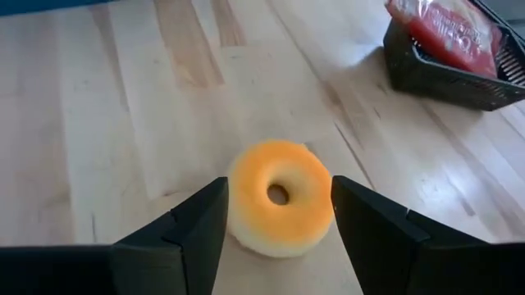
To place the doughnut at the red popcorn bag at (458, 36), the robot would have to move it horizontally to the right in the image.
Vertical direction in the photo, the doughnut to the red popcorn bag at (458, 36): up.
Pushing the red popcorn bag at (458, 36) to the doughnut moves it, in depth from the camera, closer
